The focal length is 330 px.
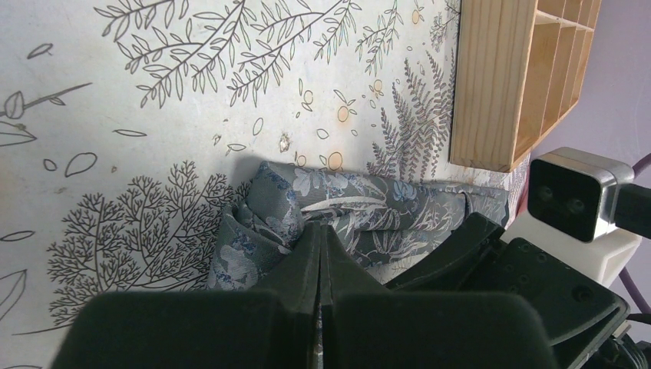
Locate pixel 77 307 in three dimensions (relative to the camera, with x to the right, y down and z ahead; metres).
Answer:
(-0.072, 0.034, 0.094)

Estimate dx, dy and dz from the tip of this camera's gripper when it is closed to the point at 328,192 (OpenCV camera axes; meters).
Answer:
(0.003, -0.017, 0.004)

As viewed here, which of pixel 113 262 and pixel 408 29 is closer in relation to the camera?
pixel 113 262

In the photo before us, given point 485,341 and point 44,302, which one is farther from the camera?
point 44,302

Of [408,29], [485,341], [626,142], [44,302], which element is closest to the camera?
[485,341]

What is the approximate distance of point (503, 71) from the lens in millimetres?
240

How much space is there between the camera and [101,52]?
0.283 ft

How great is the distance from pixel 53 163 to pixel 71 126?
0.034 ft

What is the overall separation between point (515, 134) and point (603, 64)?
0.472 metres

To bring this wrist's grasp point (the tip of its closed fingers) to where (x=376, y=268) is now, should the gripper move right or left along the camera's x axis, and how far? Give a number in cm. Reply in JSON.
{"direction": "right", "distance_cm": 3.5}

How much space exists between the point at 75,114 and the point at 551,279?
202mm

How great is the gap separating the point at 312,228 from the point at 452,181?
0.217m

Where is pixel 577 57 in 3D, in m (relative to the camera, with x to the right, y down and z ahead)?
(0.345, -0.180, 0.449)

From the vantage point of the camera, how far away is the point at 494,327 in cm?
3.1

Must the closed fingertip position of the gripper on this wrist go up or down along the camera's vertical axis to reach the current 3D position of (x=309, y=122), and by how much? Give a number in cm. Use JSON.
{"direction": "up", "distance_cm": 4.9}

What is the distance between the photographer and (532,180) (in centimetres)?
19.6

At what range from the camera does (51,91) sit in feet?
0.263

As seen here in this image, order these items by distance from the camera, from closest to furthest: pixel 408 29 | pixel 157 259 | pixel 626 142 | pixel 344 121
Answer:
pixel 157 259 < pixel 344 121 < pixel 408 29 < pixel 626 142

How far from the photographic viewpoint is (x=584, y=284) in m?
0.151

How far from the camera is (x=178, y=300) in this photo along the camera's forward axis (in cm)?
3.3

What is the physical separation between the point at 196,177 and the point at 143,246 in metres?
0.028

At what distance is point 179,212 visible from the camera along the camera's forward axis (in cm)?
11.2

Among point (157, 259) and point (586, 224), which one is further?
point (586, 224)

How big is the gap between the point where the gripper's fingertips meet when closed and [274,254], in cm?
3.3

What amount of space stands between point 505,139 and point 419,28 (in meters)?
0.111

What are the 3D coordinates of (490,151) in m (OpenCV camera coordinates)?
(0.131, -0.030, 0.263)

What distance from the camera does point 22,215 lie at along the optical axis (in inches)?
3.18
